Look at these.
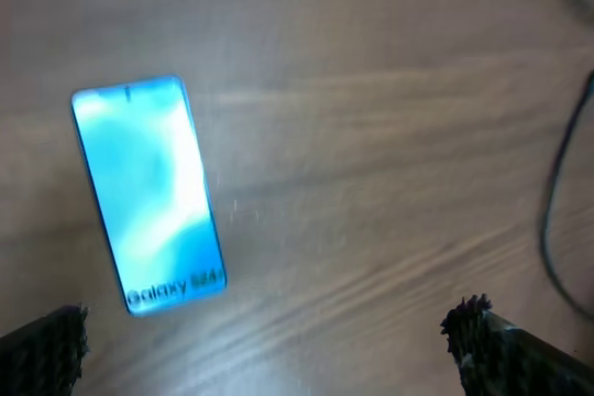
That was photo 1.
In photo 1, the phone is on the left.
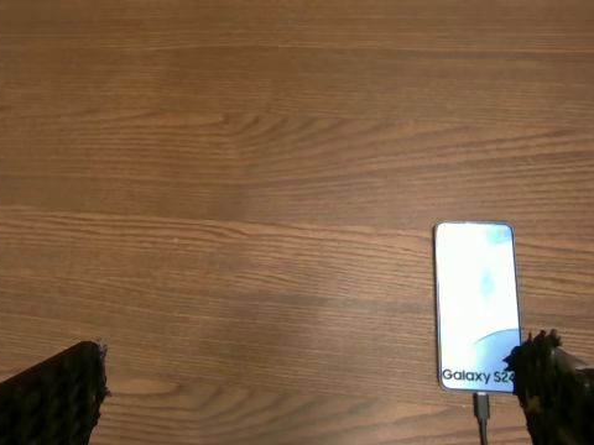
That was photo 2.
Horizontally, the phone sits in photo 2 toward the right.
